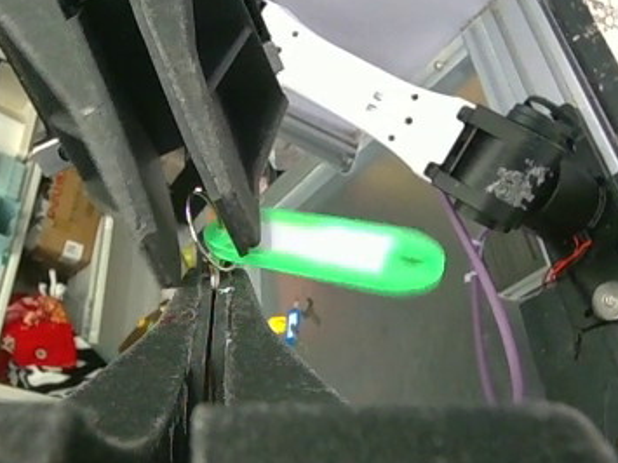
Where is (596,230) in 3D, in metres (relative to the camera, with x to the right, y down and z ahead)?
(0.224, -0.002, 0.557)

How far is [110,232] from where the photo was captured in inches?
96.32

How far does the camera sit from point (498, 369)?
0.598 m

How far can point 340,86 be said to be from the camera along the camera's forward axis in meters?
0.520

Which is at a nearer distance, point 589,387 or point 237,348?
point 237,348

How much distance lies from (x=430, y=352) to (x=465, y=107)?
26.8 cm

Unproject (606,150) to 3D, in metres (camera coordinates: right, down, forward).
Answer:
(0.245, -0.068, 0.583)

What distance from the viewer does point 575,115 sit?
61.4 centimetres

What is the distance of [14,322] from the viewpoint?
6.533 feet

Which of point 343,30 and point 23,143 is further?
point 23,143

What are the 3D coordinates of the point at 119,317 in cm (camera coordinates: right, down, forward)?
(-70.6, 31.9, 251.1)

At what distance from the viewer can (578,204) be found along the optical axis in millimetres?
538

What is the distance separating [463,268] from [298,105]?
31.3 centimetres

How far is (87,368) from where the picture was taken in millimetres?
2023

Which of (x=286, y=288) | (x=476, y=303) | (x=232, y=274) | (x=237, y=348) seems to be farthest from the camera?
(x=286, y=288)

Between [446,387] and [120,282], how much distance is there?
215.9 centimetres

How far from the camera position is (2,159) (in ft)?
7.352

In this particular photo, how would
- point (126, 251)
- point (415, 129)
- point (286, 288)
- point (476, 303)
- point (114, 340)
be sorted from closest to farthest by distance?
1. point (415, 129)
2. point (476, 303)
3. point (286, 288)
4. point (114, 340)
5. point (126, 251)

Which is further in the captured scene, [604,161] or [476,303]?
[476,303]

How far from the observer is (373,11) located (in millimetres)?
754

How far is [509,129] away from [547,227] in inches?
4.21

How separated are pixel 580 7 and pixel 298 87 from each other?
0.325 meters

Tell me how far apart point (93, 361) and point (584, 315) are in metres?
1.758
